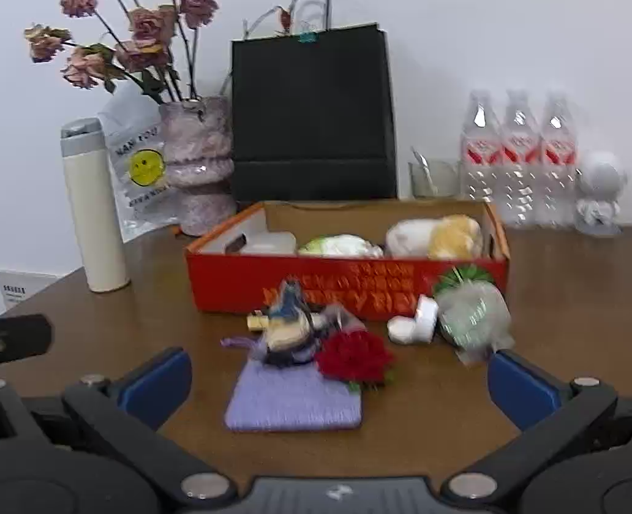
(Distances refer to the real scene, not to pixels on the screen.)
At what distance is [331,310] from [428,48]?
49.6 centimetres

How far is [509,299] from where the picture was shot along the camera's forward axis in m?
0.461

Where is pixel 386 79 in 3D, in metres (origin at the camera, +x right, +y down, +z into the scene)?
(0.100, -0.257, 0.620)

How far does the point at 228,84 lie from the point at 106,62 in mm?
219

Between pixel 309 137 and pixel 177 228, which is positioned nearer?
pixel 309 137

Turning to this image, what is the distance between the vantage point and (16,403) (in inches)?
2.78

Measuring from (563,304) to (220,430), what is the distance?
0.363 meters

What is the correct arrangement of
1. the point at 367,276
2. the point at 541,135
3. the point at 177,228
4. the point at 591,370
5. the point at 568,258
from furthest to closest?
the point at 177,228
the point at 541,135
the point at 568,258
the point at 367,276
the point at 591,370

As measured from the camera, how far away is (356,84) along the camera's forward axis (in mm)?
626

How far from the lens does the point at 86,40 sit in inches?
32.60

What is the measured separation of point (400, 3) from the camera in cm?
65.5

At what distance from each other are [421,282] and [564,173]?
0.397 metres

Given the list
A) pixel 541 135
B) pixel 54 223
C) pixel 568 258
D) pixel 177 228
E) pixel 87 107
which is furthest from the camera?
pixel 54 223

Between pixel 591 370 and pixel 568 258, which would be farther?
pixel 568 258

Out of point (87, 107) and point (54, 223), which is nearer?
point (87, 107)

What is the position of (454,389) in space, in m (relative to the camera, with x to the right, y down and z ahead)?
(0.106, 0.103, 0.331)

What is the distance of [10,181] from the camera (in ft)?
3.486

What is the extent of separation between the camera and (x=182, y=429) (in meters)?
0.313

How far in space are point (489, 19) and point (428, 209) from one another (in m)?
0.339

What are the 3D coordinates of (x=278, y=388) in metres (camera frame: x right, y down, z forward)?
(-0.030, 0.102, 0.344)

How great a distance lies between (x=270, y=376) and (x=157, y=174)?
59.6 cm

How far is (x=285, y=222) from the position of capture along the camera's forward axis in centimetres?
67.3

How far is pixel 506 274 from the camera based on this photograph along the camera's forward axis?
0.390 meters
